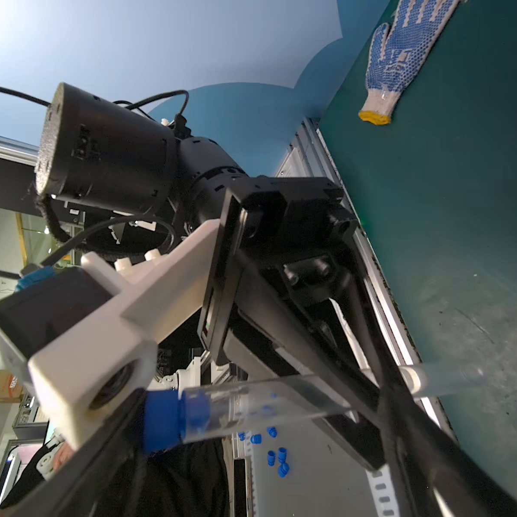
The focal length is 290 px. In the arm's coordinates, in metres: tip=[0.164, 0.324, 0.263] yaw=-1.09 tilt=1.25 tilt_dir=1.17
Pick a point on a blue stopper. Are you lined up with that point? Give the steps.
Blue stopper: at (168, 421)
Going straight down, the gripper lands at: (287, 405)
Error right in the picture: about -0.012 m
Error up in the picture: about -0.004 m
Picture right, in the arm's axes = (cos(yaw), sin(yaw)) = (cos(-1.09), sin(-1.09)) = (0.462, -0.887)
Picture up, in the arm's axes = (-sin(yaw), cos(yaw)) = (0.887, 0.462)
Move = error right * picture right + error up * picture up = -0.012 * (0.462, -0.887) + (-0.004) * (0.887, 0.462) = (-0.009, 0.009) m
Goal = tip + move = (0.164, 0.324) + (-0.009, 0.009) = (0.155, 0.333) m
Length of the move = sqrt((-0.009)^2 + 0.009^2) = 0.013 m
Lined up (within 0.02 m)? 0.013 < 0.02, so yes
